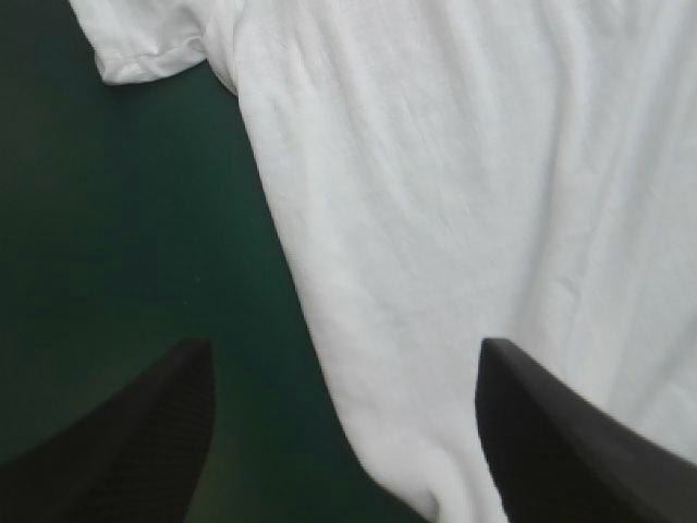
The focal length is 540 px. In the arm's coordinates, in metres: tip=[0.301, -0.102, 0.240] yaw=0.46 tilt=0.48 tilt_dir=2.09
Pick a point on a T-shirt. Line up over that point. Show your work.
T-shirt: at (477, 166)
Going straight down, the gripper lands at: (357, 331)
Offset right in the picture ≈ 0.064 m
Offset up in the picture ≈ 0.081 m
Picture right, in the arm's axes = (cos(yaw), sin(yaw)) = (cos(0.46), sin(0.46)) = (0.896, 0.444)
Picture up, in the arm's axes = (-sin(yaw), cos(yaw)) = (-0.444, 0.896)
Move = offset right · picture right + offset up · picture up = 0.064 · (0.896, 0.444) + 0.081 · (-0.444, 0.896) = (0.021, 0.101) m
Goal = tip + move = (0.301, -0.102) + (0.021, 0.101) = (0.322, -0.001) m
Length of the move = √(0.021² + 0.101²) = 0.103 m
Lined up before the move (within 0.02 m)? 0.103 ≥ 0.02, so no
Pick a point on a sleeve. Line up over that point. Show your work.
Sleeve: at (146, 40)
Going straight down, the gripper lands at: (357, 331)
Offset right in the picture ≈ -0.110 m
Offset up in the picture ≈ 0.159 m
Picture right, in the arm's axes = (cos(yaw), sin(yaw)) = (cos(0.46), sin(0.46)) = (0.896, 0.444)
Picture up, in the arm's axes = (-sin(yaw), cos(yaw)) = (-0.444, 0.896)
Move = offset right · picture right + offset up · picture up = -0.110 · (0.896, 0.444) + 0.159 · (-0.444, 0.896) = (-0.169, 0.094) m
Goal = tip + move = (0.301, -0.102) + (-0.169, 0.094) = (0.132, -0.008) m
Length of the move = √((-0.169)² + 0.094²) = 0.193 m
Lined up before the move (within 0.02 m)? 0.193 ≥ 0.02, so no
